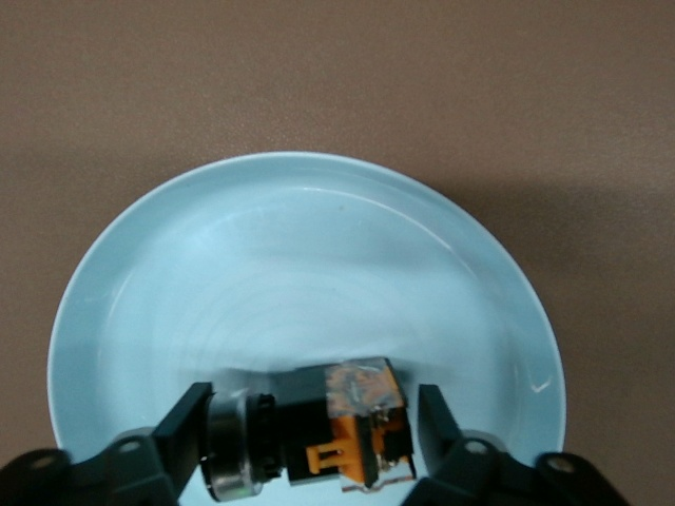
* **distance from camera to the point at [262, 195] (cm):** 14.2
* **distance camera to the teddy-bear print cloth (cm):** not in frame
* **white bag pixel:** not visible
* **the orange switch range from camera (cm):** 12.4
